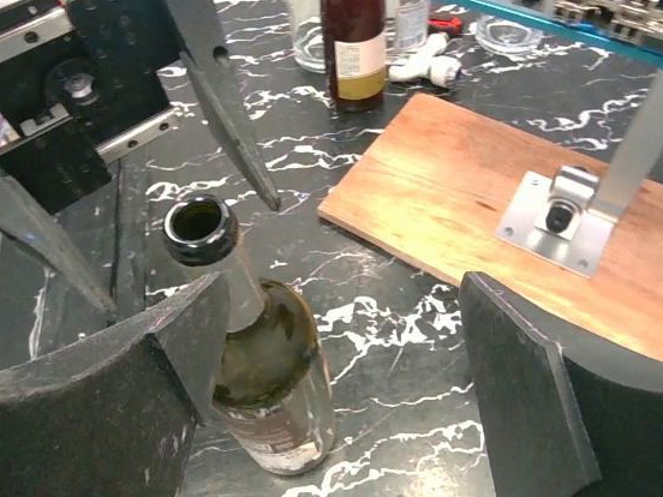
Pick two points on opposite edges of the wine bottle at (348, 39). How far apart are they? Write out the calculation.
True span ~ 6.9 cm
Opposite edges: (323, 40), (384, 38)
Span in pixels = sqrt((384 - 323)**2 + (40 - 38)**2) = 61 px
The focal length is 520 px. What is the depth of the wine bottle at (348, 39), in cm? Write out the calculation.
Distance = focal length * true span / span in pixels = 520 * 6.9 / 61 = 58.8 cm
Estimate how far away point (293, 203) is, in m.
0.572
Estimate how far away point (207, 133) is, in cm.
64.4
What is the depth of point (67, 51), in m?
0.244
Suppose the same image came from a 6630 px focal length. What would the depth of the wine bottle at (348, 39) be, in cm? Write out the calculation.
Distance = focal length * true span / span in pixels = 6630 * 6.9 / 61 = 750.0 cm
